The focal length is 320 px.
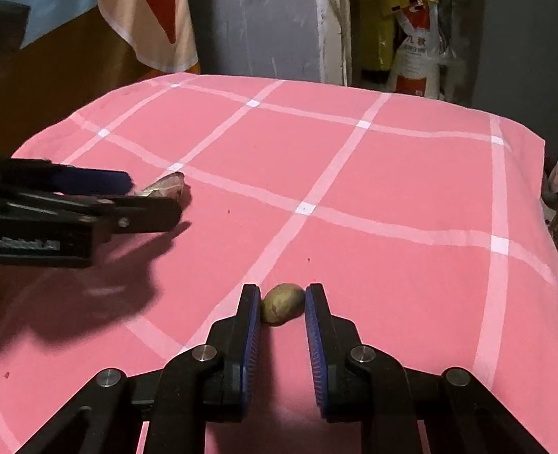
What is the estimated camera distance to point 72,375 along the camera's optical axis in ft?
0.352

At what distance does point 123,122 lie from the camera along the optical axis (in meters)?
0.261

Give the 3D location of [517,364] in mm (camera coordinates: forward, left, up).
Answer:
(83, -88, -53)

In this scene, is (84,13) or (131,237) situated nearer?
(131,237)

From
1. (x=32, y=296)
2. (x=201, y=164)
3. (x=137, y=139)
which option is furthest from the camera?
(x=137, y=139)

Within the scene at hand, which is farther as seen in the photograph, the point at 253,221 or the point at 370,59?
the point at 370,59

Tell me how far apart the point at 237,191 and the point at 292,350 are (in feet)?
0.351

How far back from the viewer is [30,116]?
0.275 metres

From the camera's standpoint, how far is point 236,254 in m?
0.153

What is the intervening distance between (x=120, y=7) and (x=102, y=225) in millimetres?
405

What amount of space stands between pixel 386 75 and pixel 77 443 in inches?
64.39

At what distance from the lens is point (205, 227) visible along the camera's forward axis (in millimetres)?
170

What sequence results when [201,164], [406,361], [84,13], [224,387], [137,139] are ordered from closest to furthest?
[224,387] < [406,361] < [201,164] < [137,139] < [84,13]

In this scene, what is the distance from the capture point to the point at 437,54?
1.135 m

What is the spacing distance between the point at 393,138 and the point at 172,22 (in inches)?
17.28

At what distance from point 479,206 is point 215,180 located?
15.9cm

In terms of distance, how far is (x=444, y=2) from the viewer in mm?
979

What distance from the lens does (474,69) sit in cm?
71.7

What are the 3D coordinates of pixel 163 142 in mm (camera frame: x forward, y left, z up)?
(240, 95, 69)

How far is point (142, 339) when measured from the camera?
120 mm

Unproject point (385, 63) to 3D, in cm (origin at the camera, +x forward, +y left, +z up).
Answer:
(129.7, -51.5, 78.0)

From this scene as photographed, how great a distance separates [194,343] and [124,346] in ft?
0.110

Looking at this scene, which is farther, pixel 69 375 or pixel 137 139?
pixel 137 139
